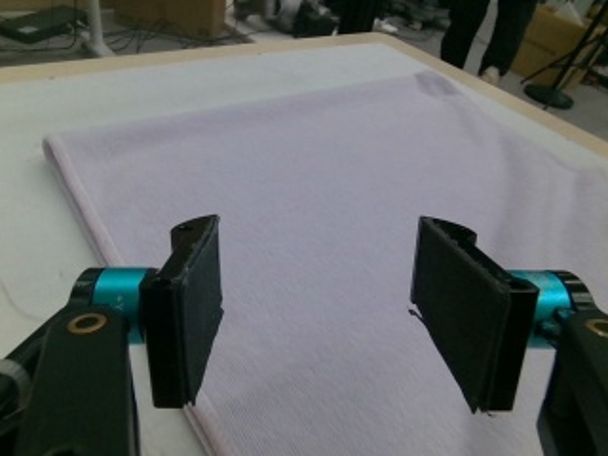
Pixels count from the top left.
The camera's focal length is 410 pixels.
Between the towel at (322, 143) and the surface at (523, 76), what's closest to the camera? The towel at (322, 143).
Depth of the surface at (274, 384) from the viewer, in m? 0.167 m.
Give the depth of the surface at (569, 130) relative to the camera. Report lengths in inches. 19.3 in.
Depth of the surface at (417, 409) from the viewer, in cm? 17.3 cm.
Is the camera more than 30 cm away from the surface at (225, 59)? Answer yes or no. Yes.
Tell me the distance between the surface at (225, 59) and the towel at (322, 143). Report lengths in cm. 15.7 cm.
